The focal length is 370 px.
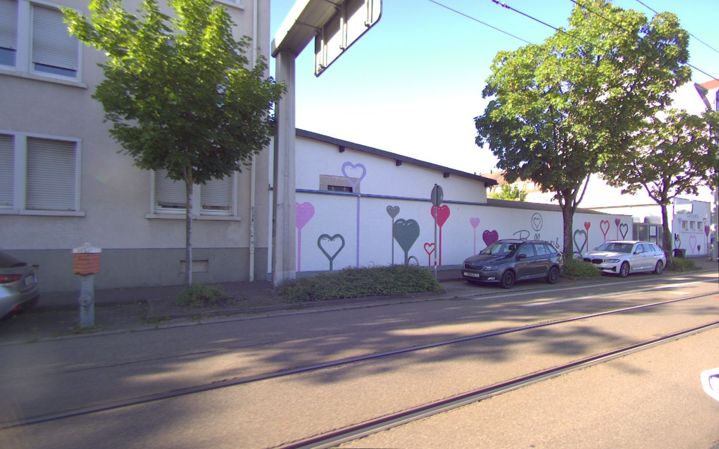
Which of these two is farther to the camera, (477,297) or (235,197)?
(235,197)

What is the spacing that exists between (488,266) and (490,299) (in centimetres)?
292

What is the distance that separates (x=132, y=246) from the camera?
9.75 meters

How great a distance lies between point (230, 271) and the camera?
11.0 metres

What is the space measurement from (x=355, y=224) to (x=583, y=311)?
7.68 metres

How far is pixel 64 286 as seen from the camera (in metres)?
9.06

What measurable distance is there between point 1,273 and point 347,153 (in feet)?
32.2

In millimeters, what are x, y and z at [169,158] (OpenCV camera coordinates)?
(-3696, -1276, 7069)

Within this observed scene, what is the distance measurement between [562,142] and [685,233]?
68.9 ft

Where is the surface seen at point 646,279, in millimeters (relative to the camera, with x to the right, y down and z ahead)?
(10278, 1806, 13306)

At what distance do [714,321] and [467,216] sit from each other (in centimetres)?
995

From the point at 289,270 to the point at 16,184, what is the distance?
6.57 metres

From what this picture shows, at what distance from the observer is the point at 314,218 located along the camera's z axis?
12.4 m

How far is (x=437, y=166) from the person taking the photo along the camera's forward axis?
15392 millimetres

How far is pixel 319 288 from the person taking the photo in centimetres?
892

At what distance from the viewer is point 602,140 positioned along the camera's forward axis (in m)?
15.7

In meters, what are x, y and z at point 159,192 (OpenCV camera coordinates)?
(-5.63, -0.92, 10.26)

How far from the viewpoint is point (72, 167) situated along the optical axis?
922 centimetres

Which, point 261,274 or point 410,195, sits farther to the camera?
point 410,195

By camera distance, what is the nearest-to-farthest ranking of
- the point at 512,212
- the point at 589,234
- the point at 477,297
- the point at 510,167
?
the point at 477,297 → the point at 510,167 → the point at 512,212 → the point at 589,234

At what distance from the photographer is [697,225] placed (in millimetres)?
29045

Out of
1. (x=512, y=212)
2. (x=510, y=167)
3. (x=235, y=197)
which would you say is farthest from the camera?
(x=512, y=212)

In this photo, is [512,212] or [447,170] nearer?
[447,170]
